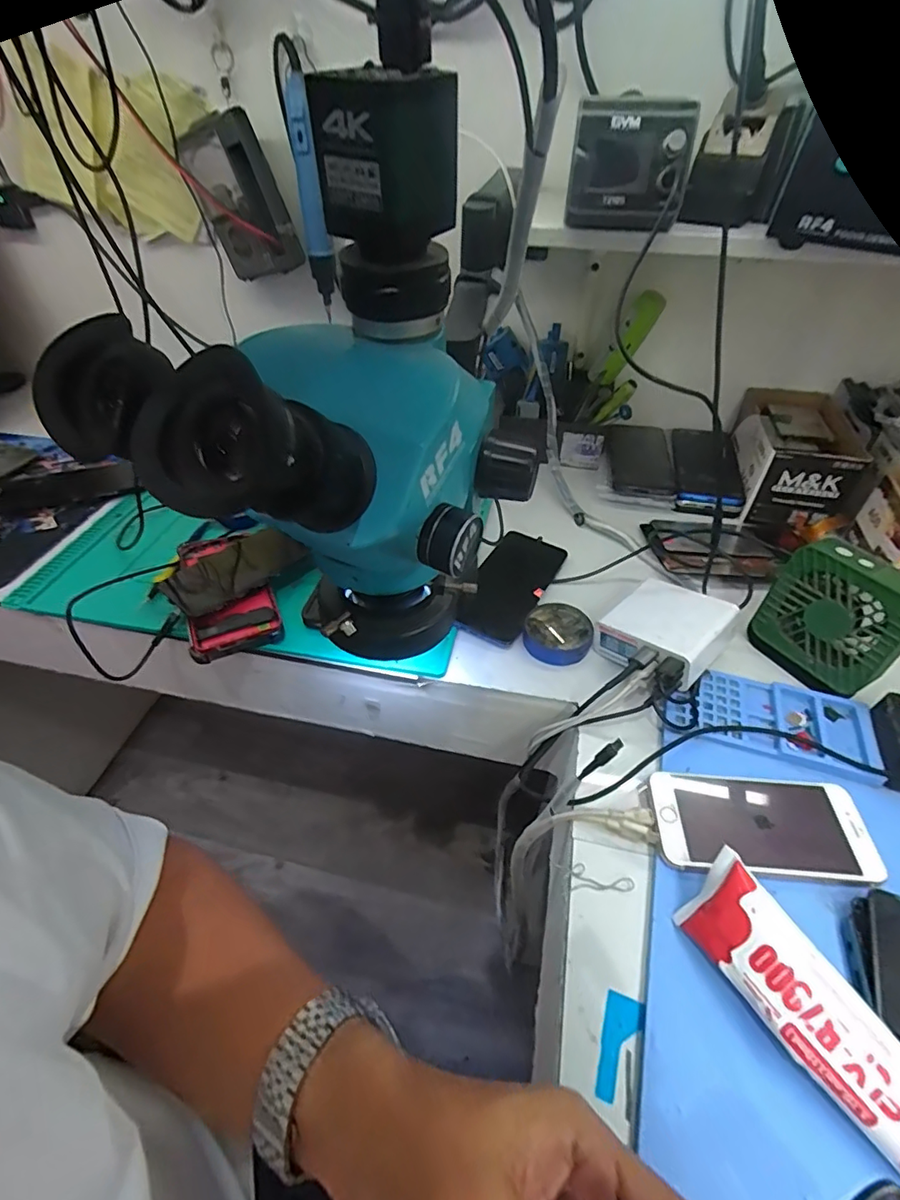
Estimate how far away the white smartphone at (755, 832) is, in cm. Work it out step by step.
Opposite edges: (653, 817), (871, 837)
Physical size across the line of sight ≈ 14.7 cm
Apparent size = √((871 − 653)² + (837 − 817)²) = 219 px
Focal length ≈ 530 px
Distance from the camera = focal length × physical size / apparent size = 530 × 14.7 / 219 = 35.6 cm
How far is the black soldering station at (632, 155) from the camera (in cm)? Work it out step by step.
Opposite edges: (633, 95), (633, 232)
Physical size across the line of sight ≈ 11.0 cm
Apparent size = 232 − 95 = 137 px
Distance from the camera = focal length × physical size / apparent size = 530 × 11.0 / 137 = 42.6 cm
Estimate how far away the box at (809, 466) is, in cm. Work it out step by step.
Opposite edges: (787, 389), (787, 547)
Physical size across the line of sight ≈ 19.3 cm
Apparent size = 547 − 389 = 158 px
Distance from the camera = focal length × physical size / apparent size = 530 × 19.3 / 158 = 64.7 cm
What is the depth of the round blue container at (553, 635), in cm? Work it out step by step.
Opposite edges: (522, 635), (593, 635)
Physical size across the line of sight ≈ 6.6 cm
Apparent size = 593 − 522 = 71 px
Distance from the camera = focal length × physical size / apparent size = 530 × 6.6 / 71 = 49.3 cm
